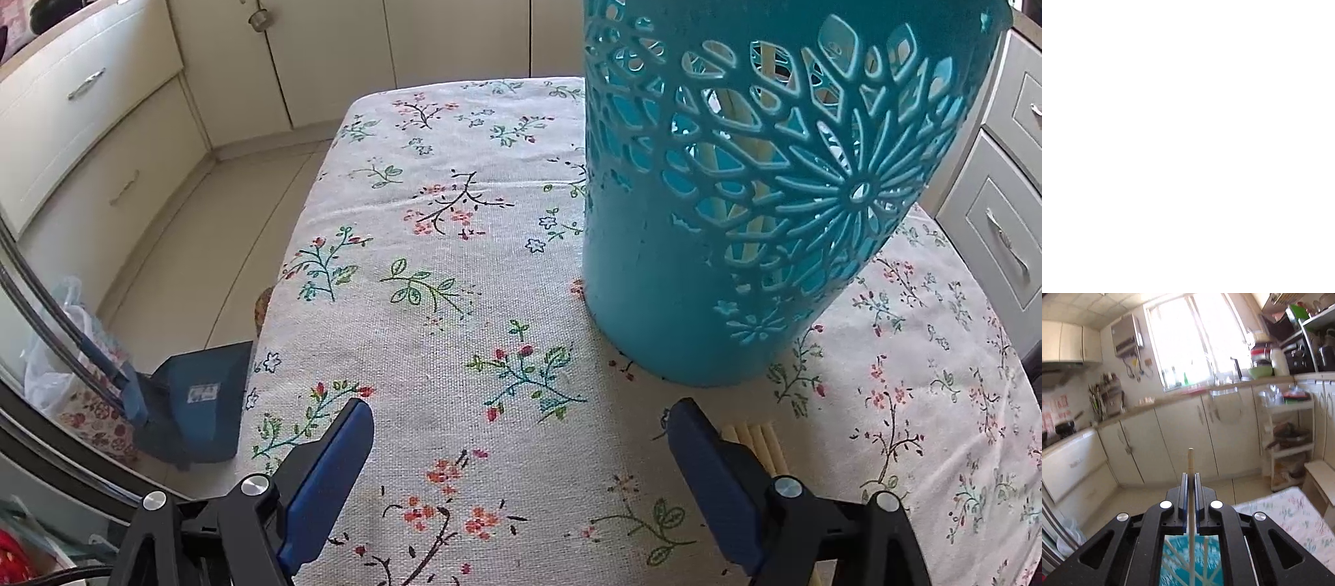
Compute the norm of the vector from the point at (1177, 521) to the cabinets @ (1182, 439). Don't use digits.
One hundred one centimetres

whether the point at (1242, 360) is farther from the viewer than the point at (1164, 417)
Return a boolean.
True

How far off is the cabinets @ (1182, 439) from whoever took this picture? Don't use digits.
One hundred seven centimetres

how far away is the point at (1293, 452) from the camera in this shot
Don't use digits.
Sixty-seven centimetres

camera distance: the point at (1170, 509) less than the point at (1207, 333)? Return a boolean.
True

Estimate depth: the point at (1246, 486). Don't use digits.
Ninety-nine centimetres

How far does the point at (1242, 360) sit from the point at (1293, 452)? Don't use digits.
One hundred eleven centimetres

